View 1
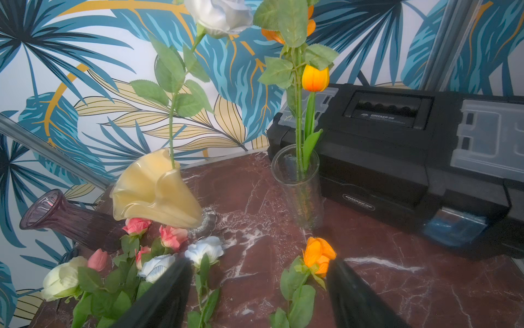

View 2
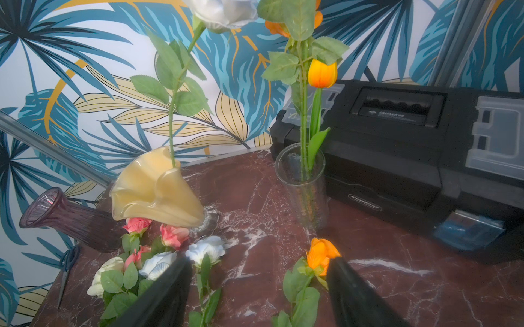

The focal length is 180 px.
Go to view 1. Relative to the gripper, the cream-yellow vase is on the left.
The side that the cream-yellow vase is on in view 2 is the left.
